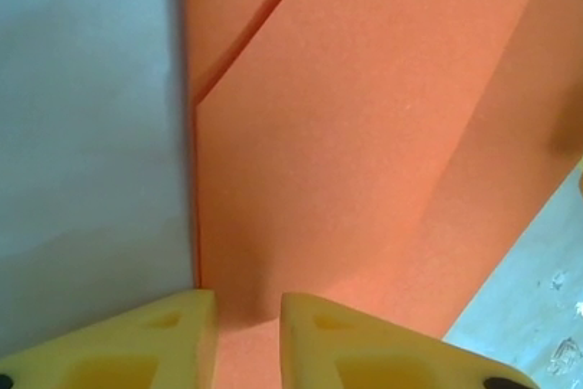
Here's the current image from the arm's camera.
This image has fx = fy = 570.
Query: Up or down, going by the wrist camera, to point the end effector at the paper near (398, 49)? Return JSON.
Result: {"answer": "up"}
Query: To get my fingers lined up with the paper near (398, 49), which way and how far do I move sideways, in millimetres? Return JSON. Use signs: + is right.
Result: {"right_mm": 24}
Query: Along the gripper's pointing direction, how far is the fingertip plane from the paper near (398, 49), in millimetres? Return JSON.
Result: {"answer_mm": 17}
